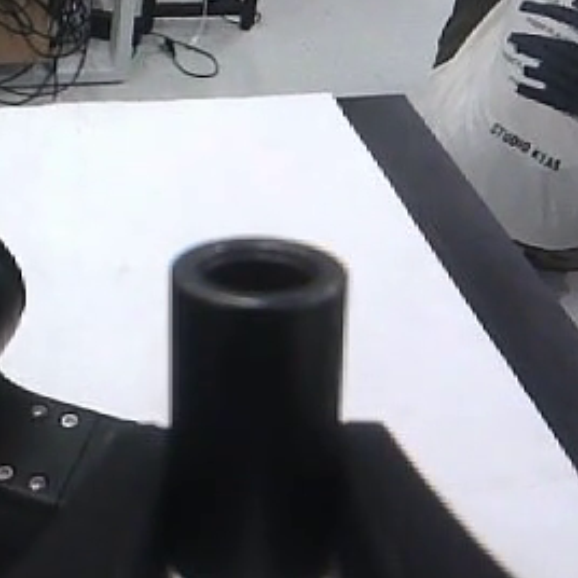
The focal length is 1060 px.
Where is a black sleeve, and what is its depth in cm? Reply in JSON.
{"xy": [257, 384], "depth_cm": 10.1}
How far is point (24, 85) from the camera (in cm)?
206.7
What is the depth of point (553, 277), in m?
1.956
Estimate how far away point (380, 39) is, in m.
2.447
